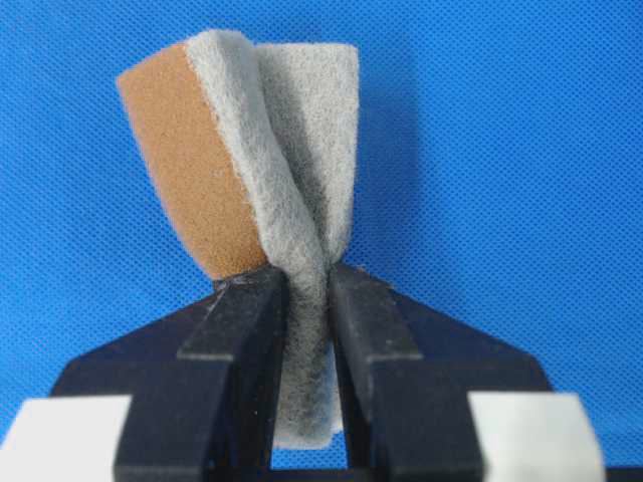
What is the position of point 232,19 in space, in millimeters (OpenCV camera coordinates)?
(-20, -54, 153)

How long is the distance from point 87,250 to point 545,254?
0.112 metres

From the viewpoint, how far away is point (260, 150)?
0.139 metres

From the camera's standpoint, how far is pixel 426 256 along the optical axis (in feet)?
0.533

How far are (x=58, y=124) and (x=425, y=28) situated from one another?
91 mm

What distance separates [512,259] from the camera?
0.164 metres

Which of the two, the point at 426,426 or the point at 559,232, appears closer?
the point at 426,426

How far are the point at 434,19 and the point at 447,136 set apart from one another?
0.093ft

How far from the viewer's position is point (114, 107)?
0.154 metres

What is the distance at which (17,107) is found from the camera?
15.3 centimetres

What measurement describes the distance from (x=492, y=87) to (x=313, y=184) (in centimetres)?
5.2

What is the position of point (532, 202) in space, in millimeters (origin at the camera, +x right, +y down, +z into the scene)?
(54, -12, 164)

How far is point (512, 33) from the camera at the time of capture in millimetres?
161

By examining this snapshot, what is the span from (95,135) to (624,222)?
13.2cm

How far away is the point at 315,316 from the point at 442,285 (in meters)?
0.038

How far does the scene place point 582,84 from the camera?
163mm

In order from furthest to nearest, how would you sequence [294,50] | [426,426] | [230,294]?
[294,50]
[230,294]
[426,426]

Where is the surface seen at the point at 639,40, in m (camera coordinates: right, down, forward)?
(0.081, -0.053, 0.163)

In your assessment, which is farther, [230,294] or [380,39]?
[380,39]

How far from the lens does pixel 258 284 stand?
0.119 m

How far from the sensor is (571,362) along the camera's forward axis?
0.544ft

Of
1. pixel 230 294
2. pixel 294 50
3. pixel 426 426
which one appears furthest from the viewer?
pixel 294 50
